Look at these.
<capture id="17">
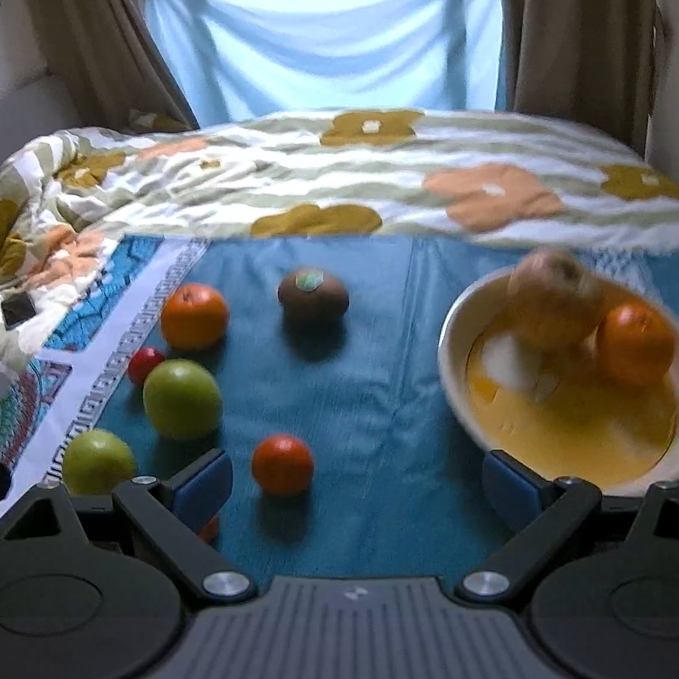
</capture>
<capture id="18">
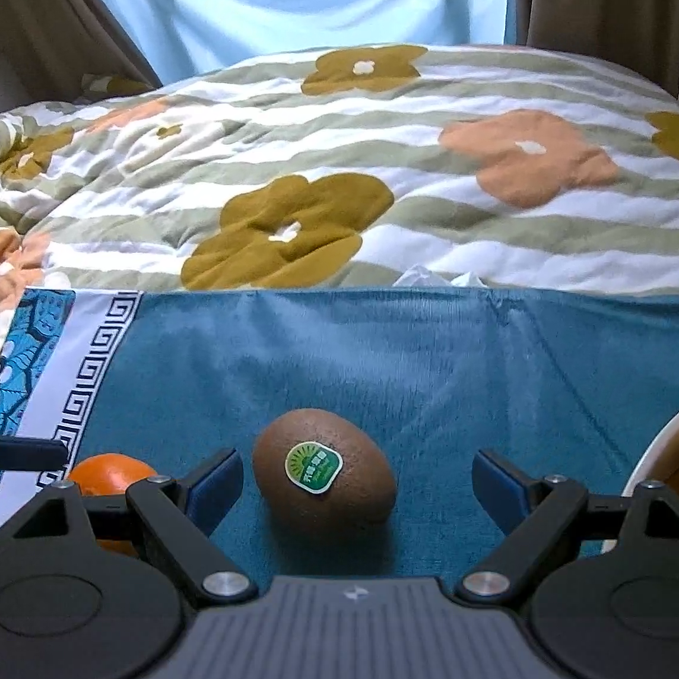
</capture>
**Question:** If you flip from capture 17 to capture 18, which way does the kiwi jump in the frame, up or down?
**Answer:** Down

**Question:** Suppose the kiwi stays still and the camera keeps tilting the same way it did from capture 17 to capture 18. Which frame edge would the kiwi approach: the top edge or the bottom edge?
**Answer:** The bottom edge

